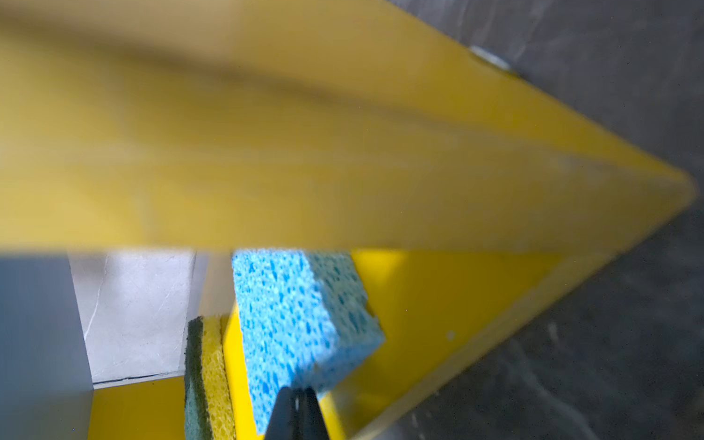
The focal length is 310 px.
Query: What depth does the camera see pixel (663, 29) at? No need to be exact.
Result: Approximately 5 cm
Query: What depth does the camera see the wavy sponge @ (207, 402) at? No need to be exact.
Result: Approximately 20 cm
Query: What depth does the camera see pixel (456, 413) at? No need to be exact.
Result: Approximately 8 cm
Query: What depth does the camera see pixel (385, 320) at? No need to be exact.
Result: Approximately 8 cm
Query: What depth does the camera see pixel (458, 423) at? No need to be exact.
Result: Approximately 8 cm
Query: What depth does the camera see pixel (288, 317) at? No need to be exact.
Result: Approximately 9 cm
